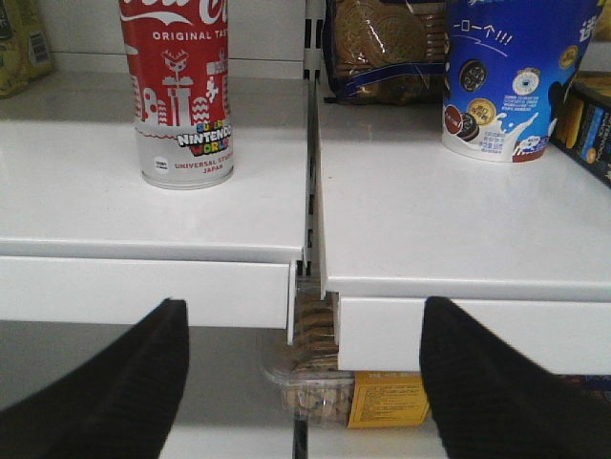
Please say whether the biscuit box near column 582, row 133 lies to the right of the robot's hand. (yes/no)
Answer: yes
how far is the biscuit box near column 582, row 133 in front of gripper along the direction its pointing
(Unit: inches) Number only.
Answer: 7
